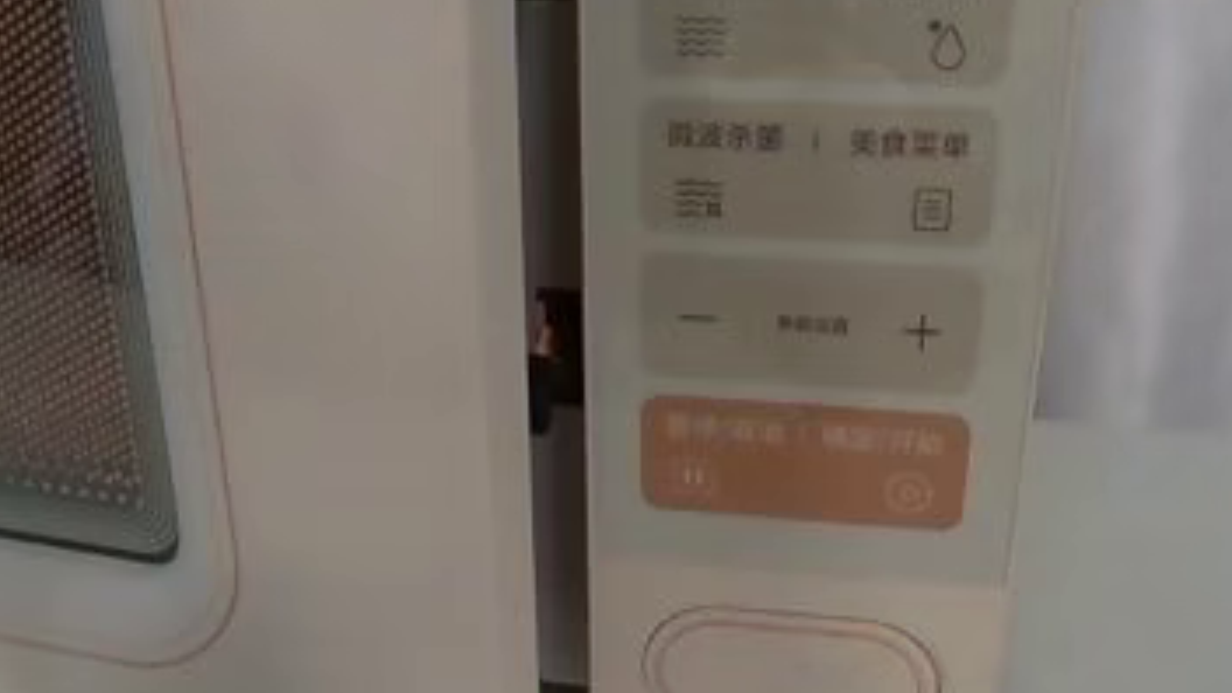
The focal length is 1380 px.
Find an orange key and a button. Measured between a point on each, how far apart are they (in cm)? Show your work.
Orange key: at (813, 467), depth ~ 24.8 cm
Button: at (792, 677), depth ~ 26.8 cm
Offset in the image plane ~ 4.1 cm
Depth offset = 26.8 - 24.8 = 2.0 cm
Distance = sqrt(offset in the image plane**2 + depth offset**2) = sqrt(4.1**2 + 2.0**2) = 4.6 cm
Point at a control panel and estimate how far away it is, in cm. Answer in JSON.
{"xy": [813, 141], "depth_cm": 22.4}
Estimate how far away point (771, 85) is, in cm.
22.1
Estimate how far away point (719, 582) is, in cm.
26.1
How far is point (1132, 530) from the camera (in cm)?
41.5
